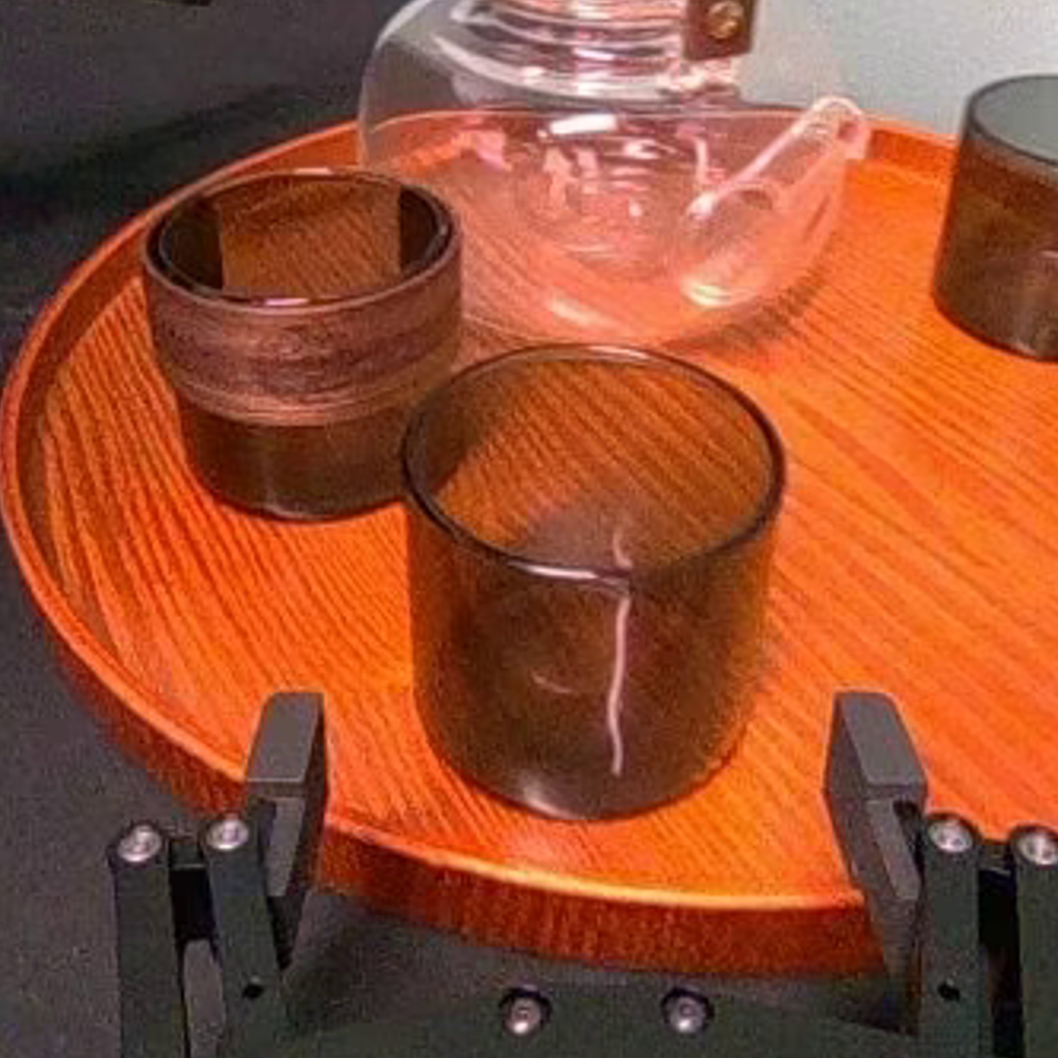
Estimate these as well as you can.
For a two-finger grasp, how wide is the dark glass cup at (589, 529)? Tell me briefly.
The dark glass cup at (589, 529): about 5.9 cm.
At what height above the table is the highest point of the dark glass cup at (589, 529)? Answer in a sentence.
Its top is 6.4 cm up.
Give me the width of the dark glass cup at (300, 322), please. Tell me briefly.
Just about 6.5 cm.
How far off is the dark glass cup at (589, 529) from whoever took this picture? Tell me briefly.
Around 26.6 cm.
